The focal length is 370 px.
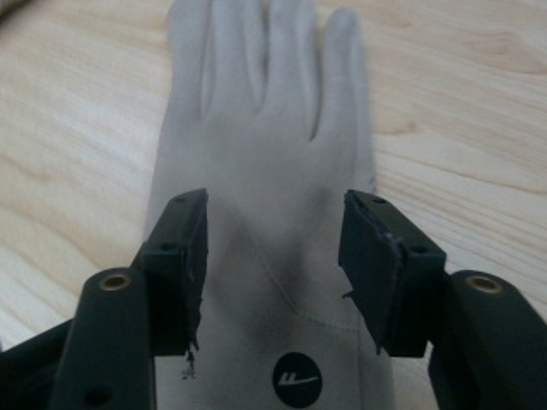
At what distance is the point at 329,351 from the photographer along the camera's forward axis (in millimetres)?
103

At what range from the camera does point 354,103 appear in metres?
0.165

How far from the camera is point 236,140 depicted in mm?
149

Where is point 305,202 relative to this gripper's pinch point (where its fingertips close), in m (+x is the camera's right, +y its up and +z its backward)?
(0.013, 0.007, -0.023)

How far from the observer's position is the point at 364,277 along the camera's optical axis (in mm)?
87

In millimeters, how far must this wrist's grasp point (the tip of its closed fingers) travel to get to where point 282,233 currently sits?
17

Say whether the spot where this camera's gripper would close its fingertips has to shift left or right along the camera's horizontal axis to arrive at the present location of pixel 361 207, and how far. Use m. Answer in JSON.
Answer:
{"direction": "right", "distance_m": 0.024}

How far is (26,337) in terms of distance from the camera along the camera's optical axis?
0.115 meters

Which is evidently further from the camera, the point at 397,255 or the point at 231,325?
the point at 231,325

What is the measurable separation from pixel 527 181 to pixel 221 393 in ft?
0.480

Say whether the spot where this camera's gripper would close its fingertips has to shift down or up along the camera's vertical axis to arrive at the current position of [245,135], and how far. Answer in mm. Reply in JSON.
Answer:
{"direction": "up", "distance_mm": 35}

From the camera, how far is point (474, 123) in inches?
6.73

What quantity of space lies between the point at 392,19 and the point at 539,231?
11.9cm

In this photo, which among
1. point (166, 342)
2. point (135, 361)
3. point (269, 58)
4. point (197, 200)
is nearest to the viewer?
point (135, 361)

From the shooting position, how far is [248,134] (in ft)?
0.497

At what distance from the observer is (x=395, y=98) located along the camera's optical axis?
172 mm

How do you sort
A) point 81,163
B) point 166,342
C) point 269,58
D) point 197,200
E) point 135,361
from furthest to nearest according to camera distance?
point 269,58, point 81,163, point 197,200, point 166,342, point 135,361

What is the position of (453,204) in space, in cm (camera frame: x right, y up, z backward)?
(7.1, 0.0, -15.3)

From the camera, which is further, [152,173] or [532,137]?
[532,137]

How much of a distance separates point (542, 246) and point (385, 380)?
93 mm

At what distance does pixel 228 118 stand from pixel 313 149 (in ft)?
0.123

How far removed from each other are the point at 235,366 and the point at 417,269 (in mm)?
58

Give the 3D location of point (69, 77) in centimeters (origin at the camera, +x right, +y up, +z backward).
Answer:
(-9.1, 5.7, -15.7)

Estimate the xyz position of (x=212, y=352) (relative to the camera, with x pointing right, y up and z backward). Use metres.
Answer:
(-0.017, -0.042, -0.104)

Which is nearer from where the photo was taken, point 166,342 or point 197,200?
point 166,342

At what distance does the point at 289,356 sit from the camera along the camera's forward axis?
103 millimetres

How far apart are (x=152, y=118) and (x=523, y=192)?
155 millimetres
